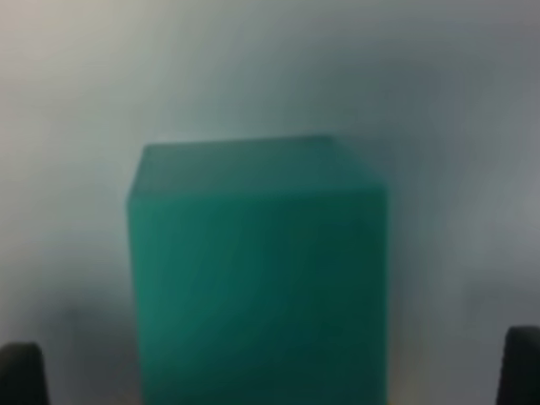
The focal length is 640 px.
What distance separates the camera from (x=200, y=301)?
0.341 ft

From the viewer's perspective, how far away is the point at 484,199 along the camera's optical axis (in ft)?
0.490

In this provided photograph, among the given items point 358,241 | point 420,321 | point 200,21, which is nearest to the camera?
point 358,241

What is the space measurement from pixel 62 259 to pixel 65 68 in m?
0.041

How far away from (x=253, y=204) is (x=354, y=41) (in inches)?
2.00

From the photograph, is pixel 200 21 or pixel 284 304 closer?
pixel 284 304

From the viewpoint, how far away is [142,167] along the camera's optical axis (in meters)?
0.116

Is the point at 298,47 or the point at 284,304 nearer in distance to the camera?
the point at 284,304

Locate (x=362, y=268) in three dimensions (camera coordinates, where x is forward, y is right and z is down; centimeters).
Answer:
(10.7, 1.5, 1.1)

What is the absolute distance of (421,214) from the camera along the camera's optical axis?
0.148 m

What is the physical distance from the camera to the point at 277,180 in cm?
10.8

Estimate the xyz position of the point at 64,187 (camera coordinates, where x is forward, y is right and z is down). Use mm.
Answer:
(135, -43, -3)

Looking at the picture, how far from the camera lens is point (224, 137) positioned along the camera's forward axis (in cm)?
13.6

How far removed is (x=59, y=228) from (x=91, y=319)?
0.071 feet

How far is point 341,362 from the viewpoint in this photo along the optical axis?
4.35 inches

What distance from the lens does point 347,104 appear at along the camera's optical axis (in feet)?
0.451

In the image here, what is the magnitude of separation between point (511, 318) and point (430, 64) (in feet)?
0.214

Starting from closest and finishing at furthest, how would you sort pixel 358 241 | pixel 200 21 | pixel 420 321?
pixel 358 241 < pixel 200 21 < pixel 420 321

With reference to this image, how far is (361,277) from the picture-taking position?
0.107 meters

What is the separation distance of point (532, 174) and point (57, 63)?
0.106 m

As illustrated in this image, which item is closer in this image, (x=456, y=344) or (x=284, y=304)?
(x=284, y=304)

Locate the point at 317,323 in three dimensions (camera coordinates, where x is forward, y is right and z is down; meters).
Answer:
(0.108, 0.008, 0.020)
